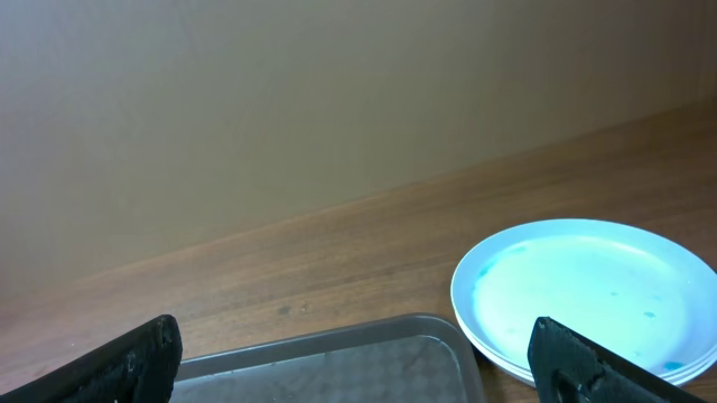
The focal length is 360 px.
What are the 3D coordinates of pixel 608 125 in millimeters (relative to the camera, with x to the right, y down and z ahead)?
(410, -120, 582)

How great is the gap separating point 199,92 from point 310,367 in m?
0.45

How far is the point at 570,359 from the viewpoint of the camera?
0.253ft

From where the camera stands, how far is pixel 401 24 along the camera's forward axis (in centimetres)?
52.0

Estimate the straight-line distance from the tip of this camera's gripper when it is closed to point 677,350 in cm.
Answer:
26.5

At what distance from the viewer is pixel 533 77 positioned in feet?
1.81

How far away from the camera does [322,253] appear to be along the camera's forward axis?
20.20 inches

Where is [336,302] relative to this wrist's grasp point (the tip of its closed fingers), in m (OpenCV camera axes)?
(-0.021, 0.081, 0.315)

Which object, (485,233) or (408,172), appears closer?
(485,233)

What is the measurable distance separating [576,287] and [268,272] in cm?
37.5

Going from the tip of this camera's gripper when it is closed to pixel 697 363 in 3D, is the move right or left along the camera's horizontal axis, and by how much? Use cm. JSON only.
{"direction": "right", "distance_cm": 20.8}

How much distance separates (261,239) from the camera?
2.038 ft

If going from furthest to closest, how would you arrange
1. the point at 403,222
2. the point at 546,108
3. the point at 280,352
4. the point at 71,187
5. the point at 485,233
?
the point at 71,187 → the point at 546,108 → the point at 403,222 → the point at 485,233 → the point at 280,352

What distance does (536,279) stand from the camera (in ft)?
1.09

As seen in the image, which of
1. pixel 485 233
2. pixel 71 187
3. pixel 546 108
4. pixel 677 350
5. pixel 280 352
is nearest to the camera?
pixel 677 350

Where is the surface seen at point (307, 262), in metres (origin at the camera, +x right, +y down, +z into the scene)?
(-0.066, 0.087, 0.506)

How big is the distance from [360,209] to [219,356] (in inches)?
12.18

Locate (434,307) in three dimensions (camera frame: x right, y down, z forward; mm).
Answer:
(77, 105, 356)

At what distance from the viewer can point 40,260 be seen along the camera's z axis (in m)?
0.71

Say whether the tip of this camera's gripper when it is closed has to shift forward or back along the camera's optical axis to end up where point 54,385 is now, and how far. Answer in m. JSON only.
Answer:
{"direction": "back", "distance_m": 0.036}

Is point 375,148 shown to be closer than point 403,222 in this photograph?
No

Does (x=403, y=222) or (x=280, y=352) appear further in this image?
(x=403, y=222)

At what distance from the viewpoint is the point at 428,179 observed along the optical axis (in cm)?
62.0

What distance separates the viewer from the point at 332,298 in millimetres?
418

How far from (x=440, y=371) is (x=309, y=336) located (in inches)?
5.10

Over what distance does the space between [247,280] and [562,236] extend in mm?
400

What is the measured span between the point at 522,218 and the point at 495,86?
232mm
